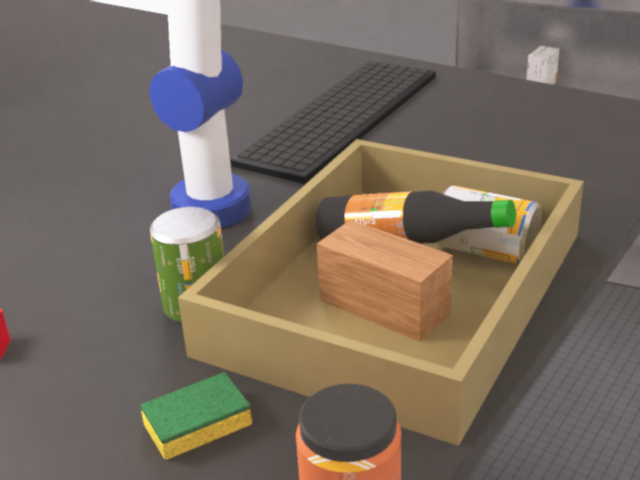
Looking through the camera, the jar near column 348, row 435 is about 67 cm away.
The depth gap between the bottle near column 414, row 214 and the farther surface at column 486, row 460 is 64 cm.
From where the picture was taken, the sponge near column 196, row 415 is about 83 cm away.
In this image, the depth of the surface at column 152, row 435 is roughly 84 cm.
